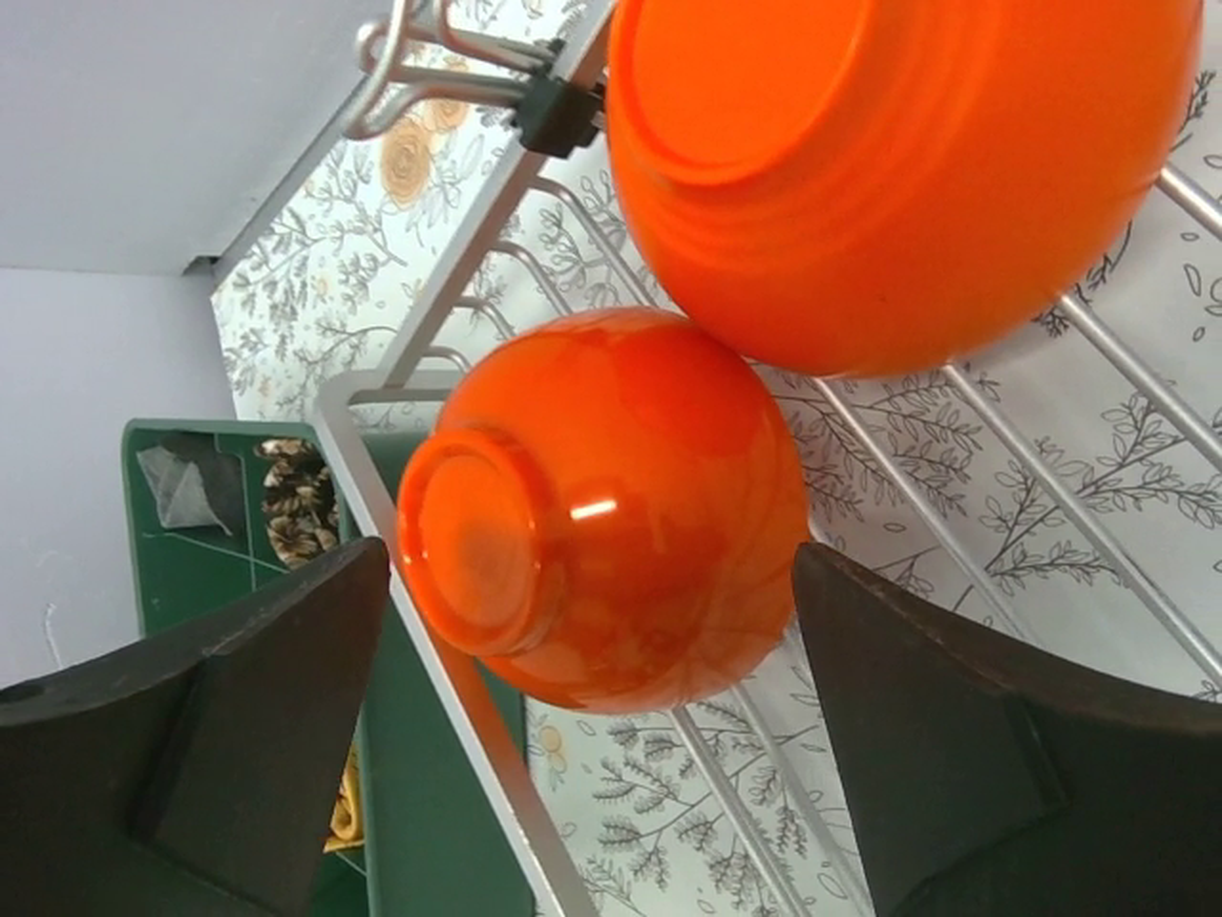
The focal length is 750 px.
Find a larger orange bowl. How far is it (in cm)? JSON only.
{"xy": [898, 172], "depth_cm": 11.2}
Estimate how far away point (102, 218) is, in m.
0.431
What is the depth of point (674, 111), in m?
0.125
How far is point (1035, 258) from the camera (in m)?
0.121
